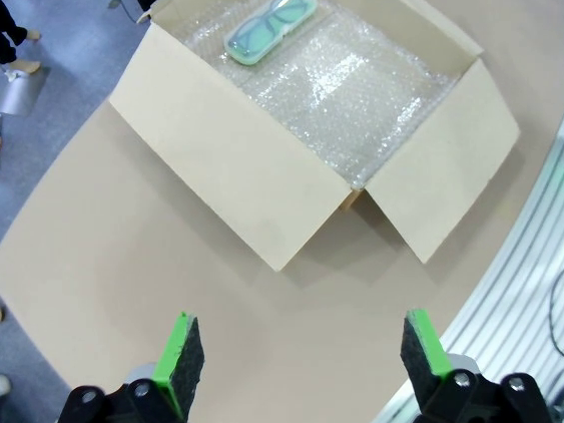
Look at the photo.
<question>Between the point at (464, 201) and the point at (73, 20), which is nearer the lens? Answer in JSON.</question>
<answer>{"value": "point at (464, 201)"}</answer>
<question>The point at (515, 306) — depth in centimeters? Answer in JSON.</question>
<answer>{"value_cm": 55.6}</answer>
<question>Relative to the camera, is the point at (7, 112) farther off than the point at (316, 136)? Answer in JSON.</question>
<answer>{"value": true}</answer>
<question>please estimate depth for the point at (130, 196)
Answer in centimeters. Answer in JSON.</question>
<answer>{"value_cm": 47.8}</answer>
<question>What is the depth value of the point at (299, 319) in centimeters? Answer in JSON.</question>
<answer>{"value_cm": 43.9}</answer>
